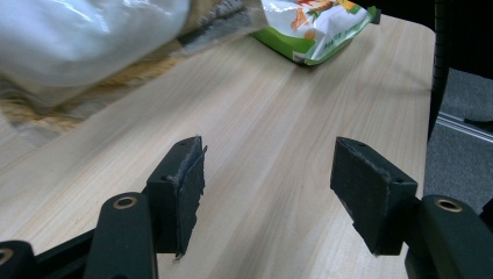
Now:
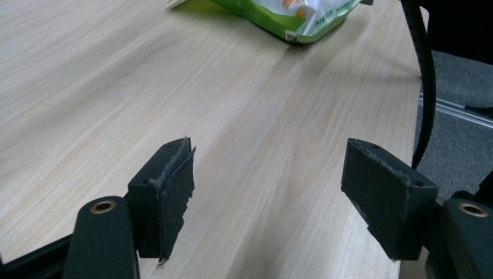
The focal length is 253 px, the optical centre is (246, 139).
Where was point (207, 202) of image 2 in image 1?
[212, 238]
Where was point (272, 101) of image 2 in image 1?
[279, 126]
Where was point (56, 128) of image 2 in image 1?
[55, 151]
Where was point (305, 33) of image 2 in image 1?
[313, 57]
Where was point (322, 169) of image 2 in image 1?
[331, 202]
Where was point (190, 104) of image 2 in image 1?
[194, 127]
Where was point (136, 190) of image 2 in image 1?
on the gripper
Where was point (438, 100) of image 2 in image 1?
[439, 113]
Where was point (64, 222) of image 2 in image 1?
hidden
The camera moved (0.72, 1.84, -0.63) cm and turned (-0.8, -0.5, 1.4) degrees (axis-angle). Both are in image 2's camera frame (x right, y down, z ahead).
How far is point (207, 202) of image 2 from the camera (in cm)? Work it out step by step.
Same point in image 1: (212, 238)
Lens distortion: small
Corrected for the turn = (212, 238) rotated by (0.8, 0.5, -1.4) degrees = (217, 235)
Shift in y = 235 - 202 = 33 px
Pixels from centre = 235 - 139 = 96 px
Depth = (focal length · move down - pixels from centre · move ahead) / shift = (253 · 1.84 - 96 · (-0.63)) / 33 = (465.52 - (-60.48)) / 33 = 526 / 33 = 15.9 cm
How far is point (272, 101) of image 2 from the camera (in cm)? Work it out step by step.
Same point in image 1: (279, 126)
Lens distortion: small
Corrected for the turn = (279, 126) rotated by (0.8, 0.5, -1.4) degrees = (281, 122)
Shift in y = 122 - 101 = 21 px
Pixels from centre = 122 - 139 = -17 px
Depth = (focal length · move down - pixels from centre · move ahead) / shift = (253 · 1.84 - (-17) · (-0.63)) / 21 = (465.52 - 10.71) / 21 = 454.81 / 21 = 21.7 cm
